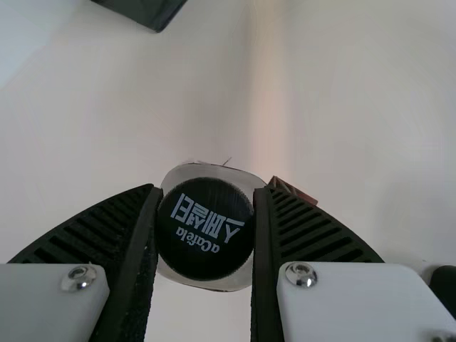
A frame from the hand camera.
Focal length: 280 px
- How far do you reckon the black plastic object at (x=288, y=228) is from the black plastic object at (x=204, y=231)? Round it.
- 3 cm
